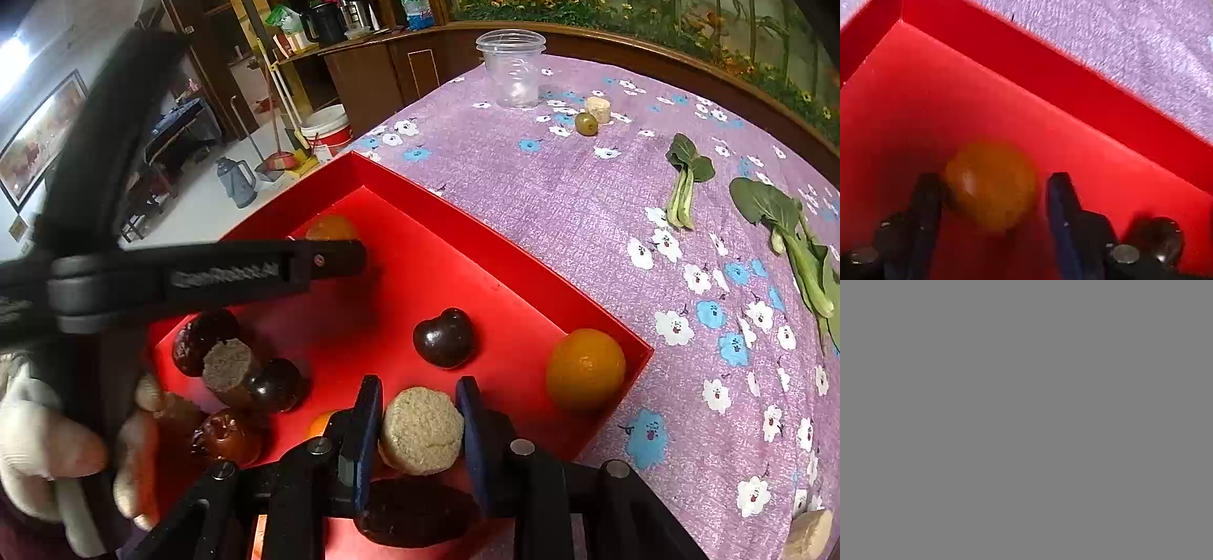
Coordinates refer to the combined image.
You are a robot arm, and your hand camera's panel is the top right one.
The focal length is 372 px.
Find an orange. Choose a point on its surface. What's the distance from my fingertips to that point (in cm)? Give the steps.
Where the fingertips would meet: pixel (994, 182), depth ≈ 13.1 cm
Orange: pixel (990, 184), depth ≈ 10.5 cm
Forward = object depth - fingertip depth = 10.5 - 13.1 = -2.6 cm
Right of the fingertips ≈ -0.1 cm
Down from the fingertips ≈ -0.7 cm
Total distance = √(forward² + right² + down²) = √((-2.6)² + (-0.1)² + (-0.7)²) = 2.7 cm
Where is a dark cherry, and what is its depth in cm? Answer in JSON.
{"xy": [1162, 238], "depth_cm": 13.4}
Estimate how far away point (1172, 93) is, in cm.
20.9
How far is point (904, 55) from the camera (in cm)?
16.4
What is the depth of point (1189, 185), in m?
0.174
